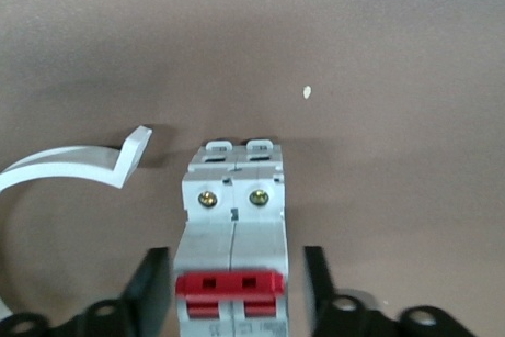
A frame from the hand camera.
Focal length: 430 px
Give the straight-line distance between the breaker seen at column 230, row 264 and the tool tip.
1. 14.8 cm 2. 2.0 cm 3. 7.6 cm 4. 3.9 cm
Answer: 4.
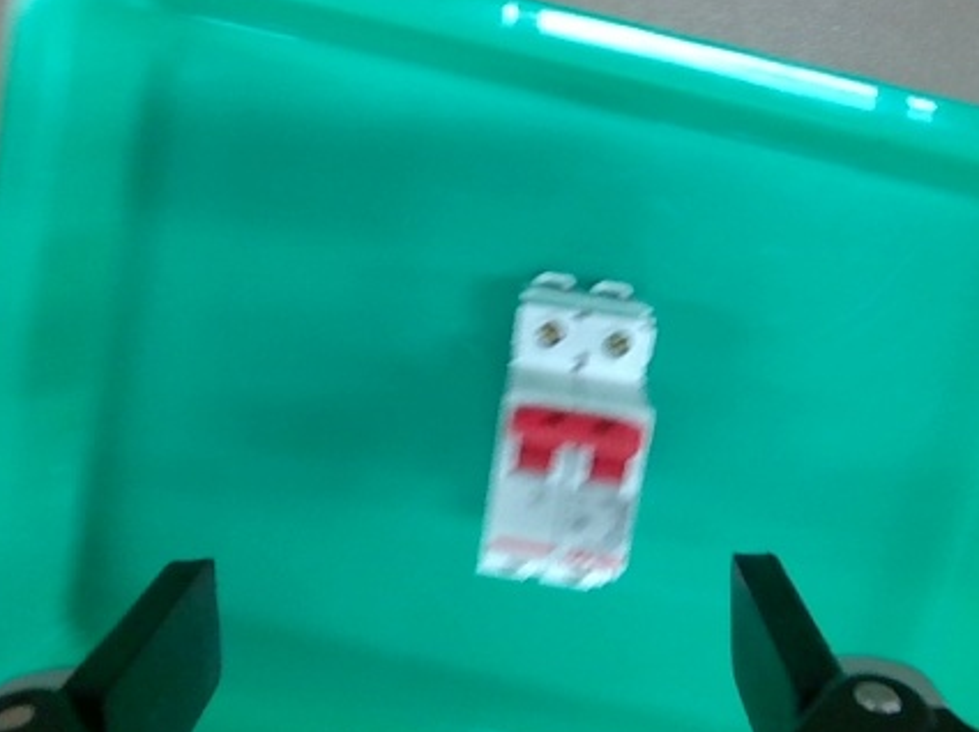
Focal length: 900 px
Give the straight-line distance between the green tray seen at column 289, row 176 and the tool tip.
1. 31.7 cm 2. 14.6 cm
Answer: 2.
